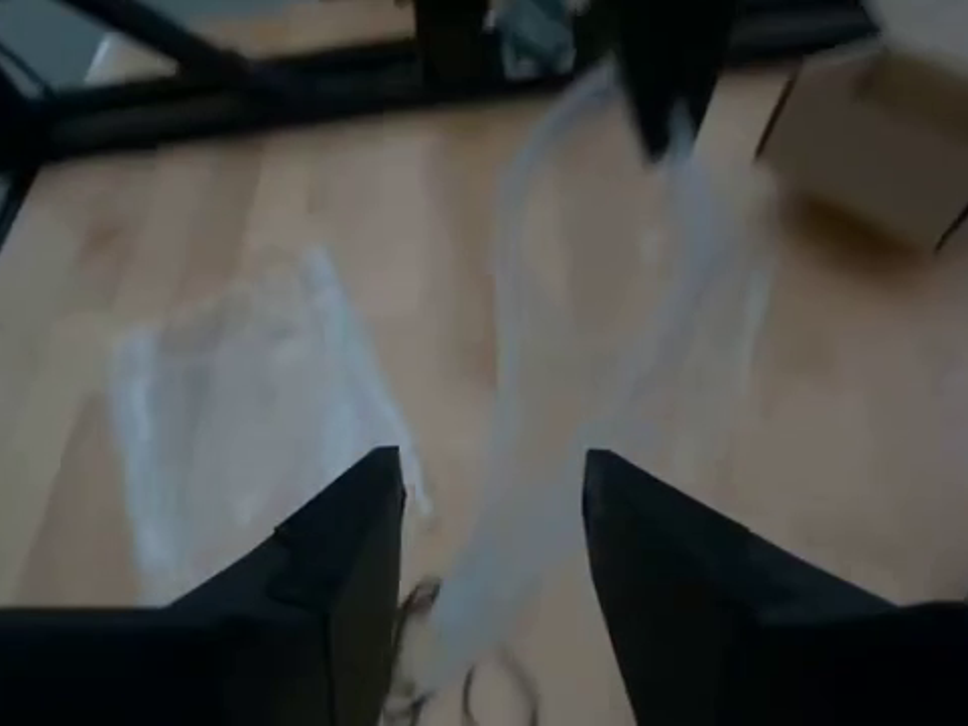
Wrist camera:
What is the fingertip distance to the cardboard box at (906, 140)? I need it in centimeters.
Measured from the fingertips, the cardboard box is 31.6 cm away.
